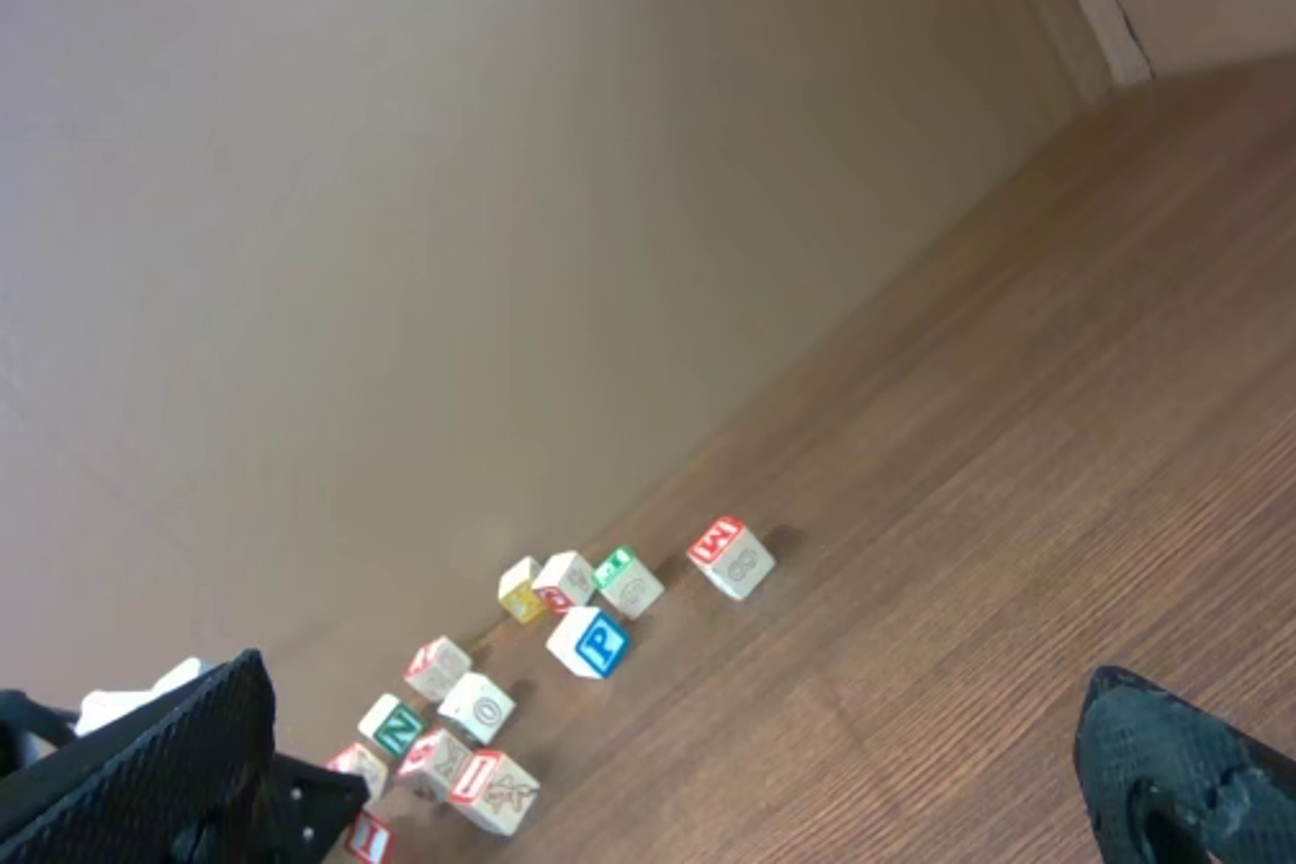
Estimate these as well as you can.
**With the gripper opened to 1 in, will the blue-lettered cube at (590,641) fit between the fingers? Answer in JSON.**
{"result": false}

